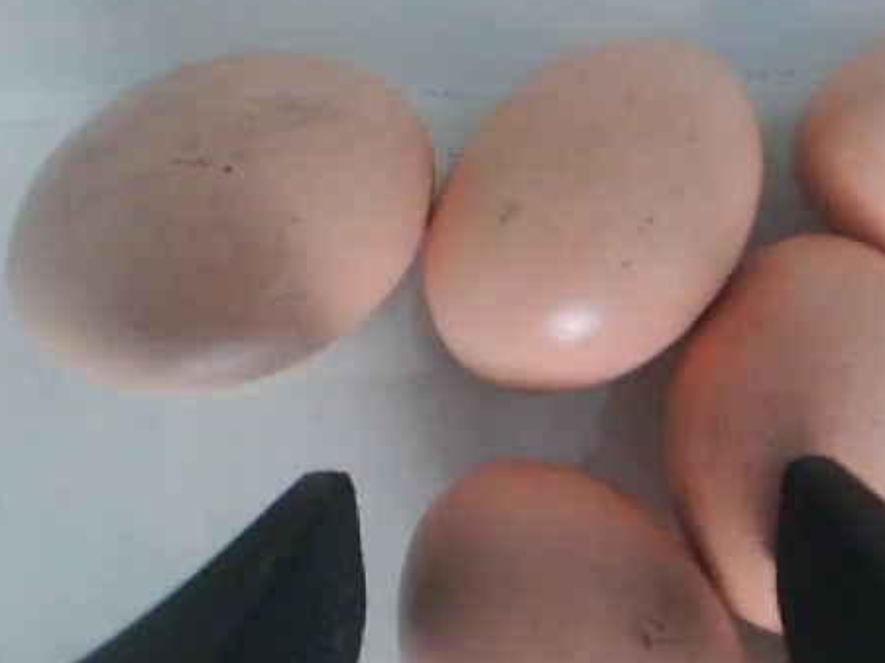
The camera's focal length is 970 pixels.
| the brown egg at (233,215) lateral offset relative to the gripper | left by 1.6 inches |
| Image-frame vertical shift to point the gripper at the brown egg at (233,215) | up |
